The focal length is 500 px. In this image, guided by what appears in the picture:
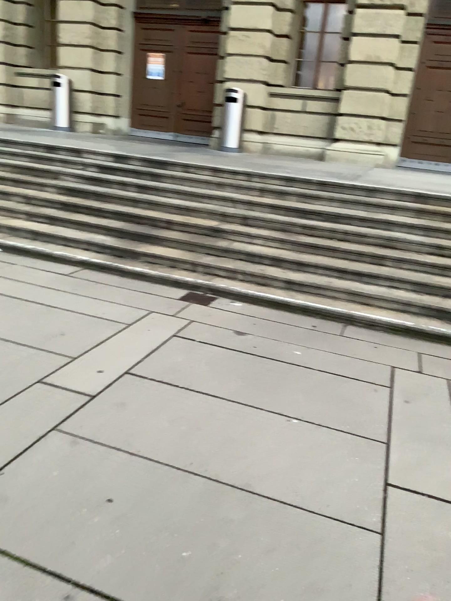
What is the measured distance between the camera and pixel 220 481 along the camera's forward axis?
2.37m

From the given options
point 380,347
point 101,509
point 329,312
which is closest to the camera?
point 101,509

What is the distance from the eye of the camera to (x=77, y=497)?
2156 millimetres

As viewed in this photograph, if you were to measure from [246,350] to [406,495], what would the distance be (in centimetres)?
174

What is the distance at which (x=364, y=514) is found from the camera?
2.24 meters

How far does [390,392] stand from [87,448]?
2069 millimetres

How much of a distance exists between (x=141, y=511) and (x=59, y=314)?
94.4 inches

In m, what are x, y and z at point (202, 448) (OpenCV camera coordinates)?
(-0.12, 0.81, 2.61)

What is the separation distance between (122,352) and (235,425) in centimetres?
115

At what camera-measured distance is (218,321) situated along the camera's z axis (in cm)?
441

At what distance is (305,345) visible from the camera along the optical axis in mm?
4109

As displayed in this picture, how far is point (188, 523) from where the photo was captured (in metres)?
2.09

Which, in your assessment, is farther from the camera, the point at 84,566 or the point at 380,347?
the point at 380,347

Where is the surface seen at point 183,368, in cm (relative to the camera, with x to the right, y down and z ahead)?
(-29, 52, 347)

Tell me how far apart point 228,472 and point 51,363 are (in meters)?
1.51

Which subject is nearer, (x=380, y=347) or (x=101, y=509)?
(x=101, y=509)

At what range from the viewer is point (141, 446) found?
8.42 feet

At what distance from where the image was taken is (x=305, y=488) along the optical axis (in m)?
2.38

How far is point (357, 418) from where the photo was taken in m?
3.06

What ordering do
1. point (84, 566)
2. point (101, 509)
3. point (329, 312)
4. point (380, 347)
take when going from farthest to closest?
point (329, 312)
point (380, 347)
point (101, 509)
point (84, 566)

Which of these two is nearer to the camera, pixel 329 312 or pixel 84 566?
pixel 84 566

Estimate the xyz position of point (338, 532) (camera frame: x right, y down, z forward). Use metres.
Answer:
(0.48, 1.02, 2.12)

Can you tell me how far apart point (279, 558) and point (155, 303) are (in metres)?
3.02
